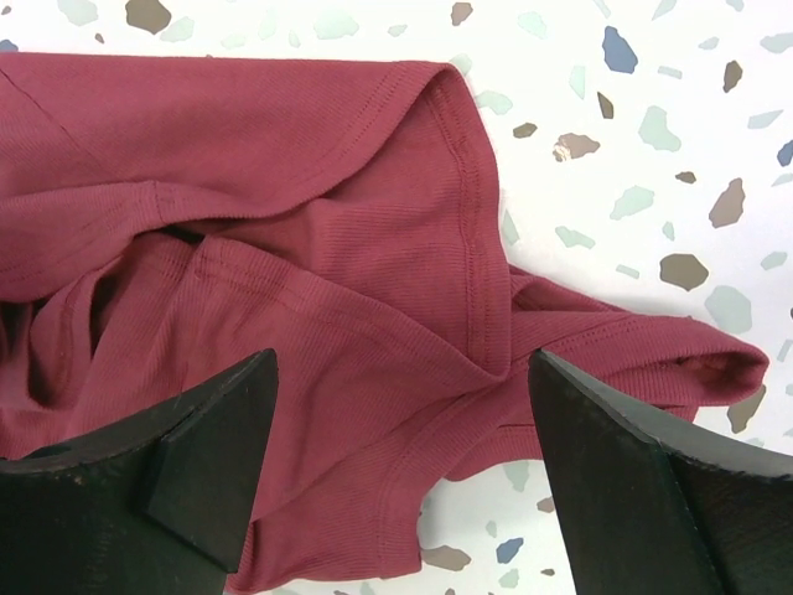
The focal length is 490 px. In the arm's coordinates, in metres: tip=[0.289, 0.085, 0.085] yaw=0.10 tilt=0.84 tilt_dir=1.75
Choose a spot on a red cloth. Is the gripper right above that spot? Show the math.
Red cloth: pixel (335, 185)
Where the gripper would land: (411, 347)
Gap right in the picture ≈ -0.034 m
Gap up in the picture ≈ 0.067 m
Picture right, in the arm's axes = (cos(yaw), sin(yaw)) = (cos(0.10), sin(0.10)) = (0.995, 0.100)
Picture up, in the arm's axes = (-sin(yaw), cos(yaw)) = (-0.100, 0.995)
Move = gap right × picture right + gap up × picture up = -0.034 × (0.995, 0.100) + 0.067 × (-0.100, 0.995) = (-0.041, 0.063) m
New position = tip + move = (0.289, 0.085) + (-0.041, 0.063) = (0.248, 0.148) m
Length of the move = √((-0.041)² + 0.063²) = 0.075 m
Lined up (within 0.02 m)? 0.075 ≥ 0.02, so no
